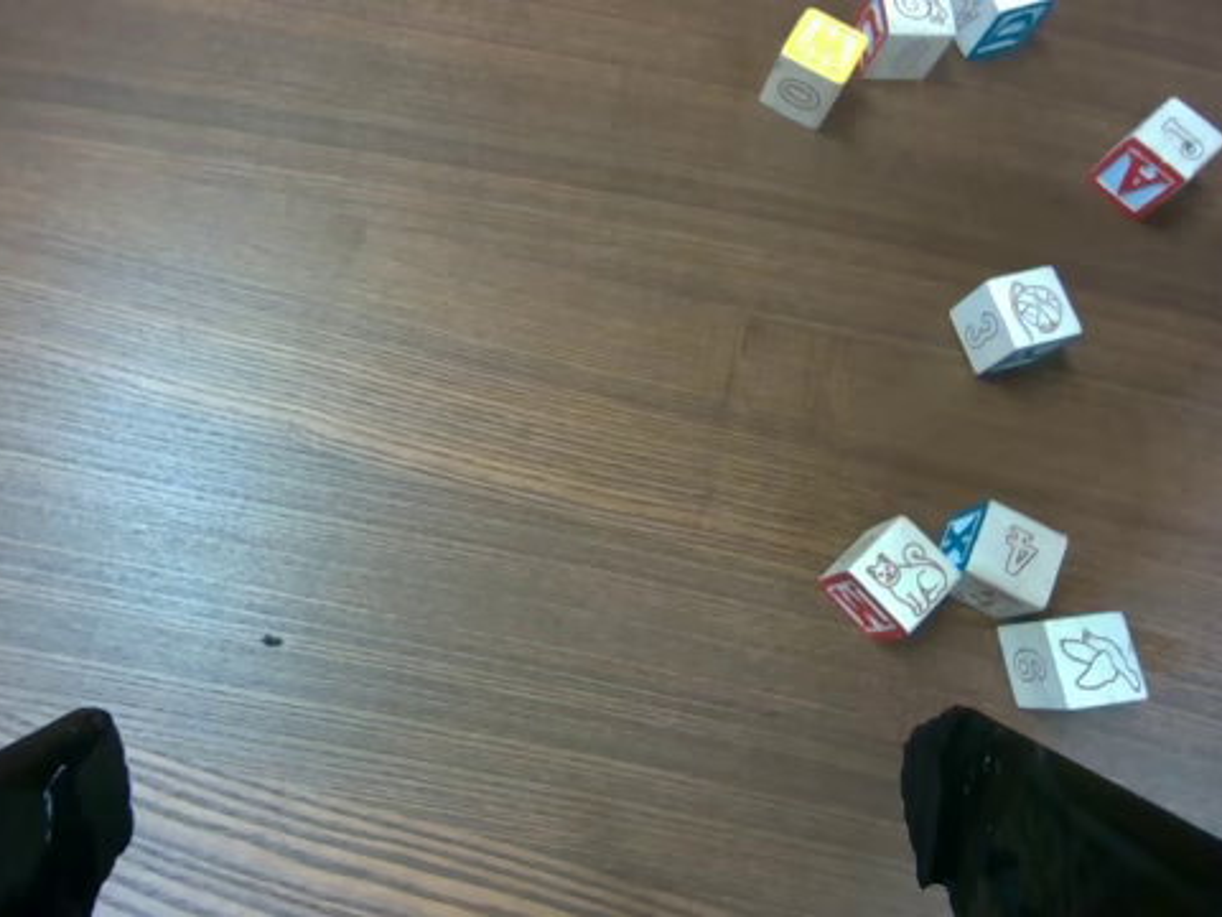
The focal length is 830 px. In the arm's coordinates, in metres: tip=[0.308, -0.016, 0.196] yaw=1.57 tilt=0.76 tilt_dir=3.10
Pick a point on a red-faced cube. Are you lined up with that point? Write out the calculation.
Red-faced cube: pixel (1159, 156)
Going straight down, the gripper lands at: (499, 727)
Error right in the picture ≈ 0.269 m
Error up in the picture ≈ 0.228 m
Picture right, in the arm's axes = (cos(yaw), sin(yaw)) = (cos(1.57), sin(1.57)) = (0.001, 1.000)
Picture up, in the arm's axes = (-sin(yaw), cos(yaw)) = (-1.000, 0.001)
Move = error right * picture right + error up * picture up = 0.269 * (0.001, 1.000) + 0.228 * (-1.000, 0.001) = (-0.228, 0.269) m
Goal = tip + move = (0.308, -0.016) + (-0.228, 0.269) = (0.080, 0.253) m
Length of the move = sqrt((-0.228)^2 + 0.269^2) = 0.353 m
Lined up (within 0.02 m)? 0.353 >= 0.02, so no
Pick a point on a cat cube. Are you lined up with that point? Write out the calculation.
Cat cube: pixel (826, 47)
Going straight down, the gripper lands at: (499, 727)
Error right in the picture ≈ 0.132 m
Error up in the picture ≈ 0.274 m
Picture right, in the arm's axes = (cos(yaw), sin(yaw)) = (cos(1.57), sin(1.57)) = (0.001, 1.000)
Picture up, in the arm's axes = (-sin(yaw), cos(yaw)) = (-1.000, 0.001)
Move = error right * picture right + error up * picture up = 0.132 * (0.001, 1.000) + 0.274 * (-1.000, 0.001) = (-0.274, 0.132) m
Goal = tip + move = (0.308, -0.016) + (-0.274, 0.132) = (0.034, 0.116) m
Length of the move = sqrt((-0.274)^2 + 0.132^2) = 0.304 m
Lined up (within 0.02 m)? 0.304 >= 0.02, so no
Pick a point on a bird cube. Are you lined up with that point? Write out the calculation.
Bird cube: pixel (1070, 653)
Going straight down, the gripper lands at: (499, 727)
Error right in the picture ≈ 0.195 m
Error up in the picture ≈ 0.025 m
Picture right, in the arm's axes = (cos(yaw), sin(yaw)) = (cos(1.57), sin(1.57)) = (0.001, 1.000)
Picture up, in the arm's axes = (-sin(yaw), cos(yaw)) = (-1.000, 0.001)
Move = error right * picture right + error up * picture up = 0.195 * (0.001, 1.000) + 0.025 * (-1.000, 0.001) = (-0.025, 0.195) m
Goal = tip + move = (0.308, -0.016) + (-0.025, 0.195) = (0.283, 0.179) m
Length of the move = sqrt((-0.025)^2 + 0.195^2) = 0.197 m
Lined up (within 0.02 m)? 0.197 >= 0.02, so no
